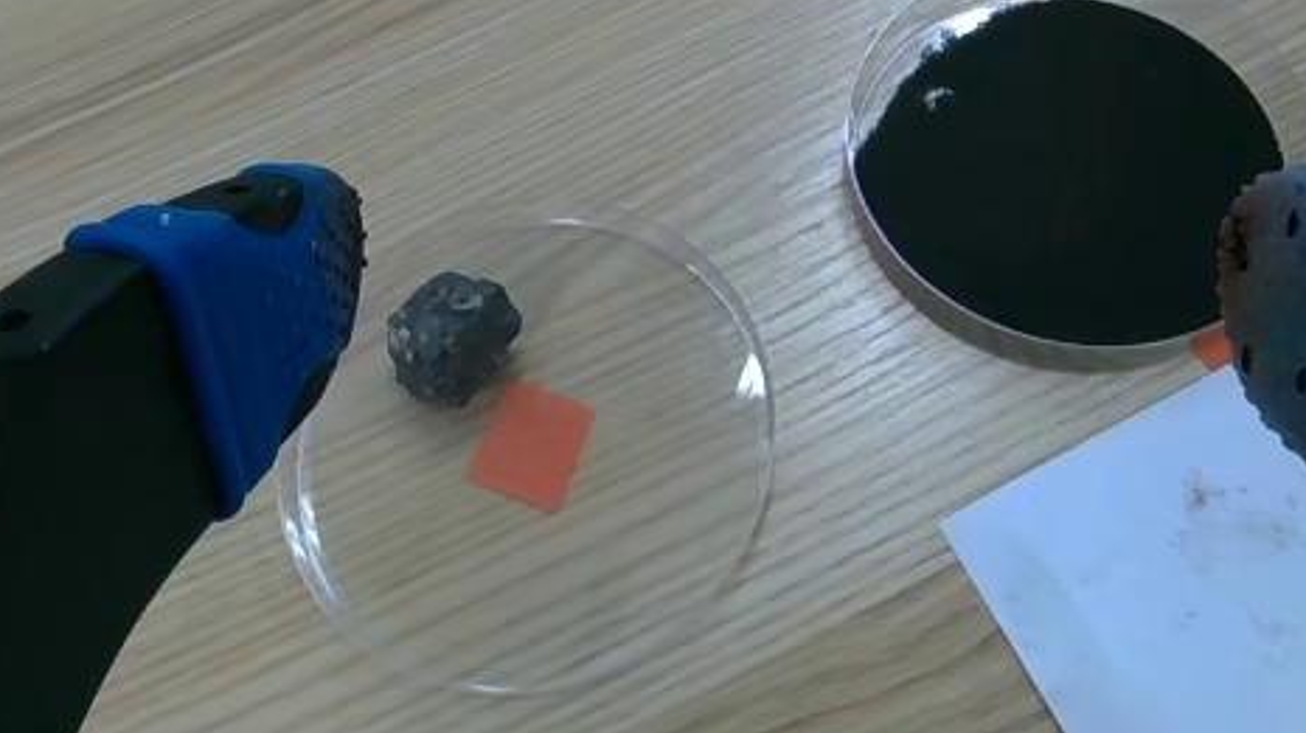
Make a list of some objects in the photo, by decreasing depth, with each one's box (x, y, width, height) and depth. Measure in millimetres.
- orange square sticker: [466, 379, 129, 135]; 204 mm
- dark gray rock: [388, 272, 134, 135]; 196 mm
- clear petri dish: [278, 211, 494, 485]; 194 mm

